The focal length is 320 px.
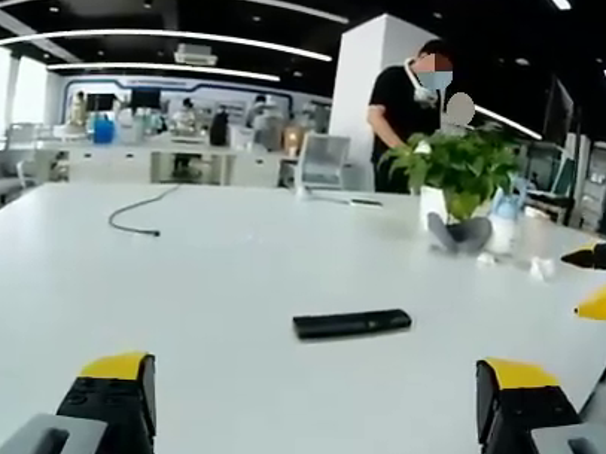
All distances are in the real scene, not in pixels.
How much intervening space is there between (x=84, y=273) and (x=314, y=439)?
1.268 ft

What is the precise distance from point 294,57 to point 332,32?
1.106 meters

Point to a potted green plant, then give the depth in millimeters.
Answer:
[466,185], 705 millimeters

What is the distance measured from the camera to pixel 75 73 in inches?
161.84

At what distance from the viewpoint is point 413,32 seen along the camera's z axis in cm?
286.7

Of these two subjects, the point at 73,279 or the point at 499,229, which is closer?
the point at 73,279

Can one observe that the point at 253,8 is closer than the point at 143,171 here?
No

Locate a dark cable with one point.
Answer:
[140,203]

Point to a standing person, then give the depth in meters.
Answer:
(407, 110), 1.598 meters

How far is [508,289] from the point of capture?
49.4 centimetres

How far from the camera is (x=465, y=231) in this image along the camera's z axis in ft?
2.355

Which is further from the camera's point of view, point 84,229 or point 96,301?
point 84,229

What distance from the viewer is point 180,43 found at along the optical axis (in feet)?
14.646

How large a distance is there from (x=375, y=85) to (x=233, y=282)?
158.9cm

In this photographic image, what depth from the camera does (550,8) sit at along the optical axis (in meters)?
1.597

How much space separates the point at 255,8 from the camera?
3154mm

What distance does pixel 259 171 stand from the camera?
2803 millimetres

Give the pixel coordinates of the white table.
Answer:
[52, 267]

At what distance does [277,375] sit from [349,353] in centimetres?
8.4

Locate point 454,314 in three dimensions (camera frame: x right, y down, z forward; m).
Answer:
(0.216, 0.130, 0.405)

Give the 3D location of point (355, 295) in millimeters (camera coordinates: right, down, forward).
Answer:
(75, 101, 449)

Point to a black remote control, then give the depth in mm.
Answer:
(352, 325), 352 mm
